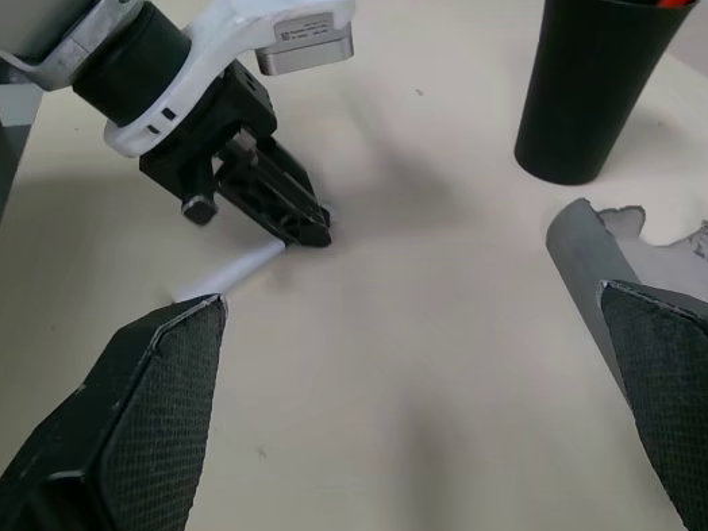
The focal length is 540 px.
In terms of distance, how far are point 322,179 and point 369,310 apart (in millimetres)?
111

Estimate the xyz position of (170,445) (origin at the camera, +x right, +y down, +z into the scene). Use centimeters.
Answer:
(-2.5, 2.5, 7.2)

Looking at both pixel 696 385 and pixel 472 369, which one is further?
pixel 472 369

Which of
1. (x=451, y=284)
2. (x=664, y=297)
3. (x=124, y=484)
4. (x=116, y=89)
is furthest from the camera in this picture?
(x=451, y=284)

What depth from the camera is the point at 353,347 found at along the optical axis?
9.30 inches

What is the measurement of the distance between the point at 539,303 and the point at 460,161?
0.13 metres

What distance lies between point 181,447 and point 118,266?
21.4 centimetres

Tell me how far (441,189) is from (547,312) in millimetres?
109

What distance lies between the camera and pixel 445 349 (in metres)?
0.24

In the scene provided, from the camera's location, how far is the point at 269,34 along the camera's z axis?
0.21 metres

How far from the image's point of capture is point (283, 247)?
0.924 ft

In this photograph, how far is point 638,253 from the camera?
294mm

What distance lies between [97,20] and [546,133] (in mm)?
246

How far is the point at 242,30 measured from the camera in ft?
0.67

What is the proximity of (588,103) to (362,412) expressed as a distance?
0.21 m

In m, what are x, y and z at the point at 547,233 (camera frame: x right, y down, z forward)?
(0.103, -0.017, 0.282)

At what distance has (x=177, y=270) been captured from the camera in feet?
0.87

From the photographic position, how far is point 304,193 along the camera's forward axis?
269mm

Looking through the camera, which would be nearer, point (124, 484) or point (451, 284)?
point (124, 484)

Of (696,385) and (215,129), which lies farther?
(215,129)

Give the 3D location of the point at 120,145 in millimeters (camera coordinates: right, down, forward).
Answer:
(-95, -49, 220)

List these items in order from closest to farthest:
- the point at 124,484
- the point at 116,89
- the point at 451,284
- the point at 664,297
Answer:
the point at 124,484
the point at 664,297
the point at 116,89
the point at 451,284

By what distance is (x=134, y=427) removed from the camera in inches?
2.49
